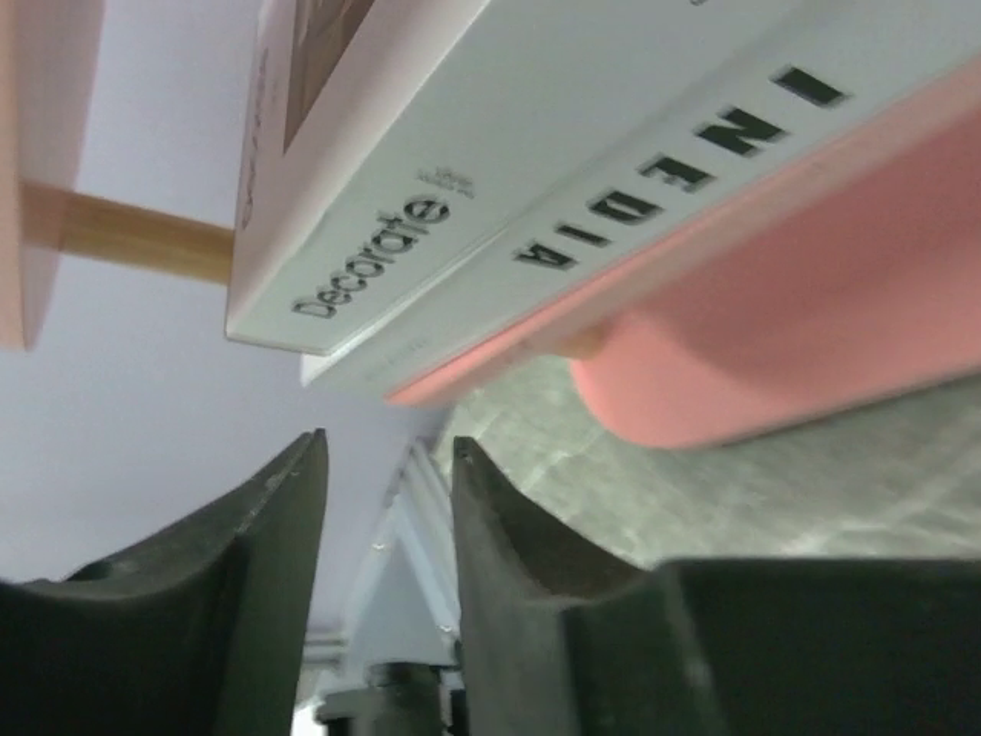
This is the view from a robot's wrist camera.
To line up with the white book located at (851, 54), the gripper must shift right.
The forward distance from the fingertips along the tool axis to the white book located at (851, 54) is three centimetres.
